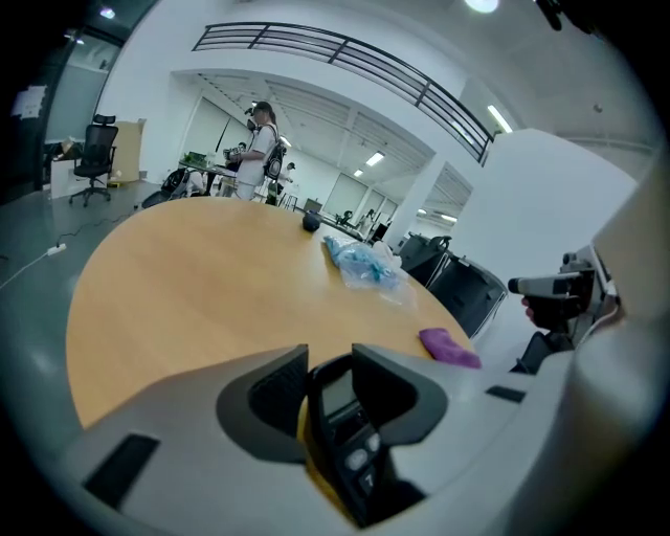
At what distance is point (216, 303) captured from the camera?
6.18 inches

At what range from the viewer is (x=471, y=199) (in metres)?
1.989

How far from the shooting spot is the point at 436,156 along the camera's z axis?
5.999ft

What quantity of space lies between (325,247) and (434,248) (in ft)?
3.754

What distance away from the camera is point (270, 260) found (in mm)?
293

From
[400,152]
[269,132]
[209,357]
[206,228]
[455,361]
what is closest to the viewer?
[209,357]

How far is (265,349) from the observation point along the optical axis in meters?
0.143

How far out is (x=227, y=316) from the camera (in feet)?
0.497

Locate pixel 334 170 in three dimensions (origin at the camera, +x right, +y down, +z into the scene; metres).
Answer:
(0.094, -3.113, 4.588)

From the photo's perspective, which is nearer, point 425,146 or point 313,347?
point 313,347

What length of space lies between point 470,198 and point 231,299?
3303 millimetres

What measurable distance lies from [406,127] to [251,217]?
8.453 ft

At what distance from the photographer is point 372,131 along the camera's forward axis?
2511 millimetres

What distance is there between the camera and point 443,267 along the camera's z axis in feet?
5.664

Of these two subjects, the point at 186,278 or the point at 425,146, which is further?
the point at 425,146

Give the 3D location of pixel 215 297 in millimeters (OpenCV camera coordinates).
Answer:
(-140, 37, 162)

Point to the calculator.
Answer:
(344, 439)

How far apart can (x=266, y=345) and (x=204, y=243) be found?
0.222 metres
